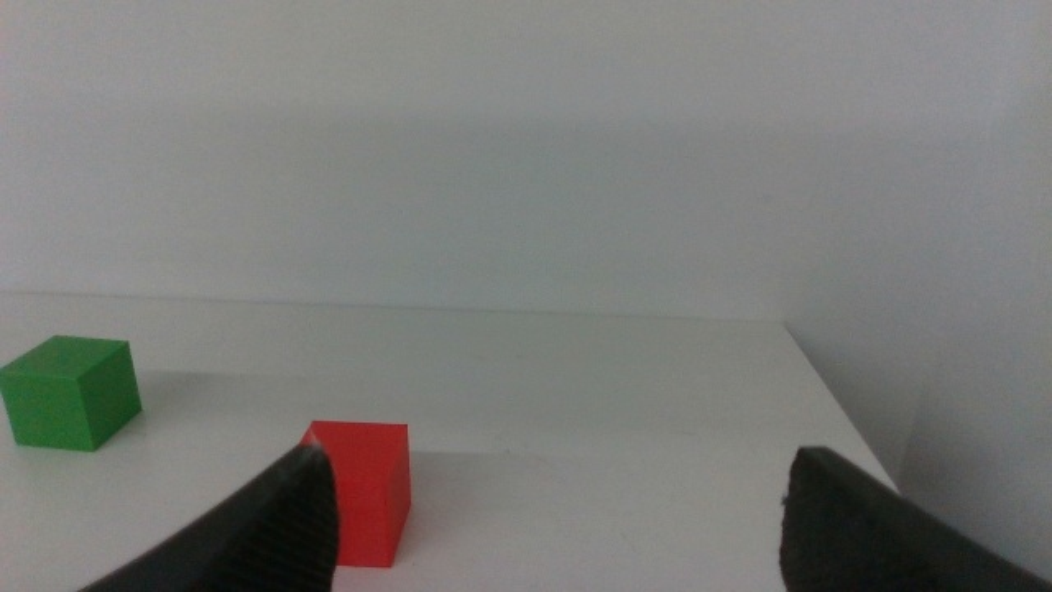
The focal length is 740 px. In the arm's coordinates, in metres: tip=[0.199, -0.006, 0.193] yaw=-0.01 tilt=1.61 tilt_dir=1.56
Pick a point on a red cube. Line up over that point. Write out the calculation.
Red cube: pixel (367, 446)
Going straight down, the gripper lands: below the picture
Error right in the picture ~ -0.083 m
Error up in the picture ~ 0.220 m
Picture right, in the arm's axes = (cos(yaw), sin(yaw)) = (cos(-0.01), sin(-0.01)) = (1.000, -0.010)
Picture up, in the arm's axes = (-sin(yaw), cos(yaw)) = (0.010, 1.000)
Move = error right * picture right + error up * picture up = -0.083 * (1.000, -0.010) + 0.220 * (0.010, 1.000) = (-0.081, 0.221) m
Target = tip + move = (0.199, -0.006) + (-0.081, 0.221) = (0.118, 0.215) m
Length of the move = sqrt((-0.081)**2 + 0.221**2) = 0.235 m
Lined up before moving (within 0.02 m)? 0.235 >= 0.02, so no
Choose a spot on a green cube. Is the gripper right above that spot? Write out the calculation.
Green cube: pixel (68, 385)
Going straight down, the gripper lands: below the picture
Error right in the picture ~ -0.273 m
Error up in the picture ~ 0.290 m
Picture right, in the arm's axes = (cos(yaw), sin(yaw)) = (cos(-0.01), sin(-0.01)) = (1.000, -0.010)
Picture up, in the arm's axes = (-sin(yaw), cos(yaw)) = (0.010, 1.000)
Move = error right * picture right + error up * picture up = -0.273 * (1.000, -0.010) + 0.290 * (0.010, 1.000) = (-0.270, 0.293) m
Target = tip + move = (0.199, -0.006) + (-0.270, 0.293) = (-0.071, 0.287) m
Length of the move = sqrt((-0.270)**2 + 0.293**2) = 0.398 m
Lined up (within 0.02 m)? 0.398 >= 0.02, so no
